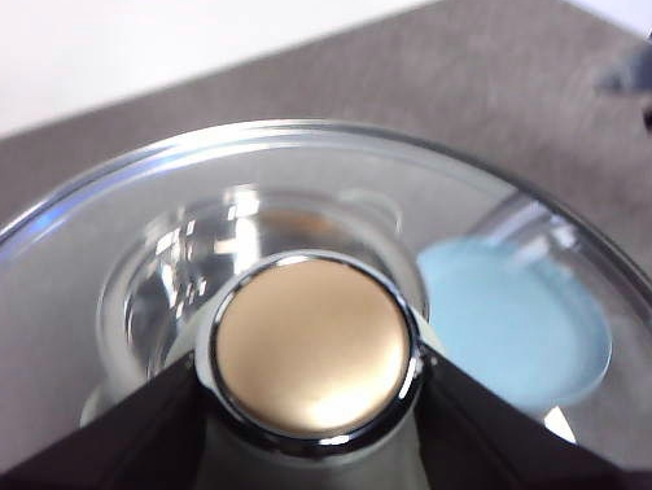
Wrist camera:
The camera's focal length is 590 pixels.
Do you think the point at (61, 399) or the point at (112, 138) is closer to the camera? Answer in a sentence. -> Measured from the camera, the closer of the point at (61, 399) and the point at (112, 138) is the point at (61, 399).
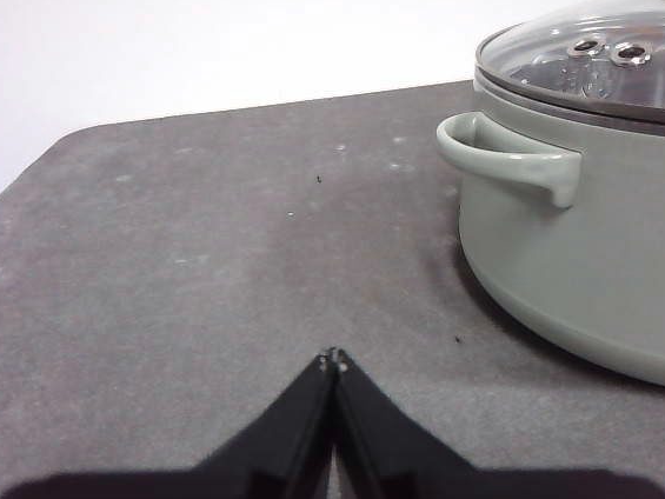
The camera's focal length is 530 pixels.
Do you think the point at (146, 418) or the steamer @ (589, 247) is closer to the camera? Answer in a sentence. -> Measured from the camera, the closer of the point at (146, 418) and the steamer @ (589, 247) is the steamer @ (589, 247).
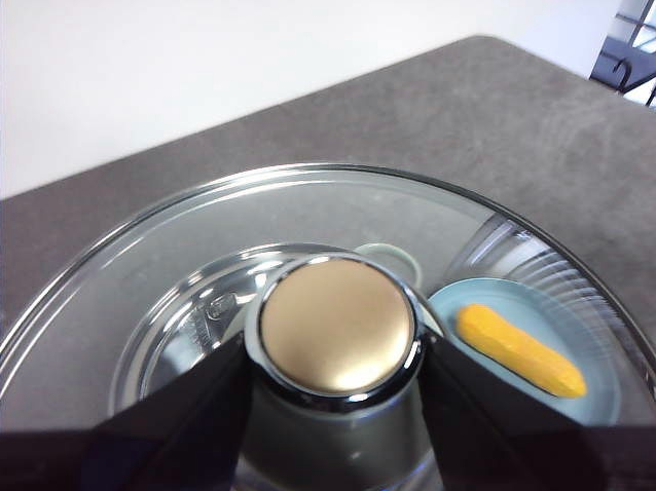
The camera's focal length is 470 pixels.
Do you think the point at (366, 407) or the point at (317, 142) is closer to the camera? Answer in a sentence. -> Measured from the camera, the closer of the point at (366, 407) and the point at (317, 142) is the point at (366, 407).
